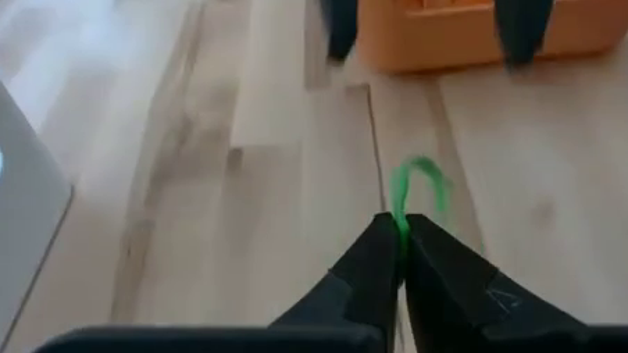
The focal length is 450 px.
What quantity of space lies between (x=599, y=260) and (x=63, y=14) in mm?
446

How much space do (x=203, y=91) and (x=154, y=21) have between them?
0.112 metres

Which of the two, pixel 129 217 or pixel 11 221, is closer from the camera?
pixel 11 221

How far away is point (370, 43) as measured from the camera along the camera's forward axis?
27.1 centimetres

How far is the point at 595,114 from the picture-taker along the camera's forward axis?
0.241 metres

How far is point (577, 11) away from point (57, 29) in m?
0.395

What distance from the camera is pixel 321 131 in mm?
268

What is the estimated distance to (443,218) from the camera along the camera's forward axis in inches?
8.54

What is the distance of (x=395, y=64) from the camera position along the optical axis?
0.905 ft

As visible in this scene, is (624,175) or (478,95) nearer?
(624,175)

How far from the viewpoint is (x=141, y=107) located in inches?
12.14

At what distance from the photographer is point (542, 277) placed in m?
0.190

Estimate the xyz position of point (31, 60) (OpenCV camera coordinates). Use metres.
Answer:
(-0.218, -0.091, 0.366)

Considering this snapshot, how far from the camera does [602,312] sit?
0.176 m

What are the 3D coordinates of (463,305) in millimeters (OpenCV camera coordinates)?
(21, 18, 62)

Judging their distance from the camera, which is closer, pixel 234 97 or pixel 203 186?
pixel 203 186

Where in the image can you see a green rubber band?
(414, 184)

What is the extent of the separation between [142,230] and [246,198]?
5.5 centimetres
